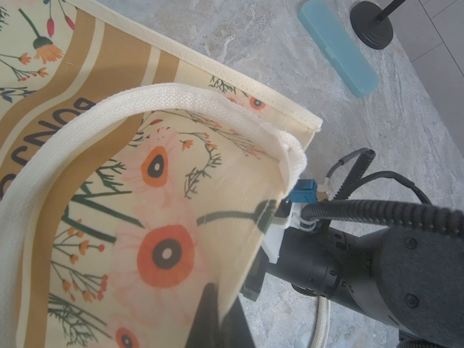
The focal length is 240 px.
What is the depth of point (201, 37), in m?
0.40
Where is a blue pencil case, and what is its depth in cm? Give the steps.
Position in the image: (338, 46)
Edge pixels: (305, 1), (371, 92)
Apparent size = √((371 − 305)² + (92 − 1)²) = 112 px
Actual size ≈ 22.3 cm
Depth = focal length × actual size / apparent size = 240 × 22.3 / 112 = 47.8 cm
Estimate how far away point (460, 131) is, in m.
0.58
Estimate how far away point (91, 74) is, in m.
0.26
